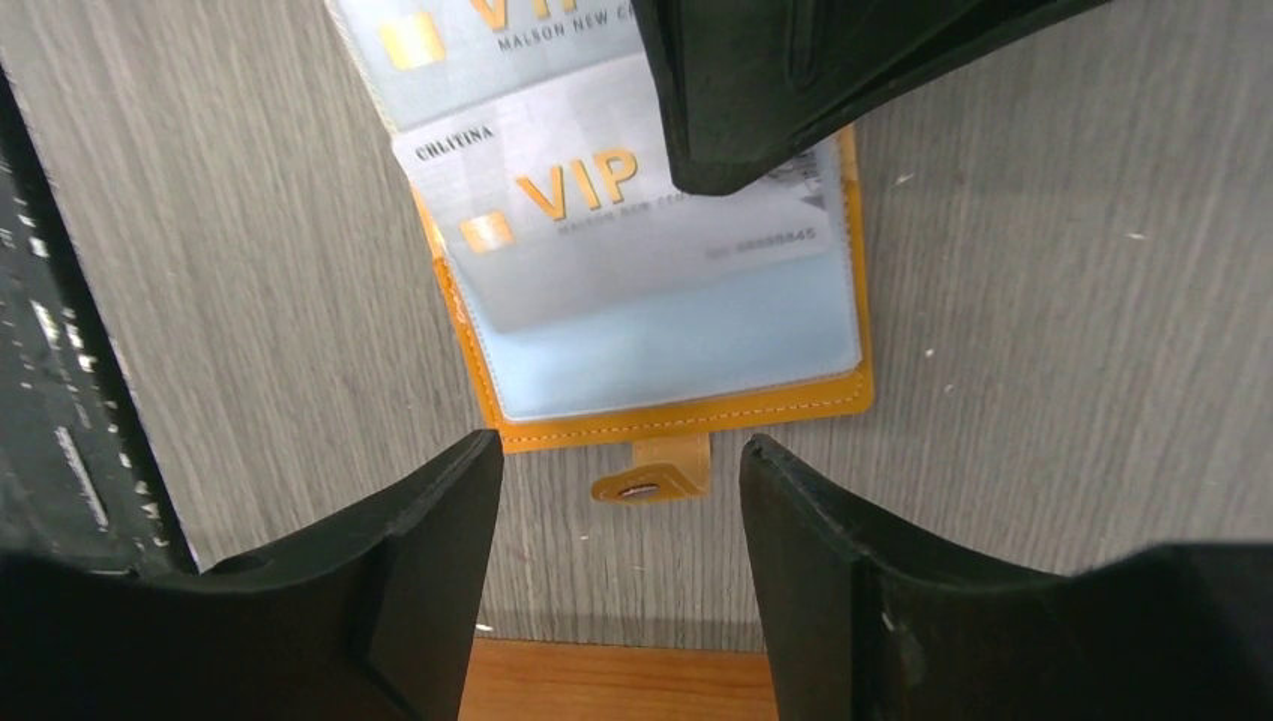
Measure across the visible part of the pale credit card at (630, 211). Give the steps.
Real size ≈ 5.0 cm
Opposite edges: (593, 67), (652, 294)
Size in the image = √((652 − 593)² + (294 − 67)²) = 235 px
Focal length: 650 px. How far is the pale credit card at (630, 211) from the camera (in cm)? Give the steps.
Distance from the camera = focal length × real size / size in the image = 650 × 5.0 / 235 = 13.8 cm
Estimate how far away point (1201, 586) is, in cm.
3.3
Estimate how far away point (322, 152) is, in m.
0.157
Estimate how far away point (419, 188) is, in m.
0.145
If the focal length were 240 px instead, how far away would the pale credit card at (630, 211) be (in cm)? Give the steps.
Distance from the camera = focal length × real size / size in the image = 240 × 5.0 / 235 = 5.1 cm
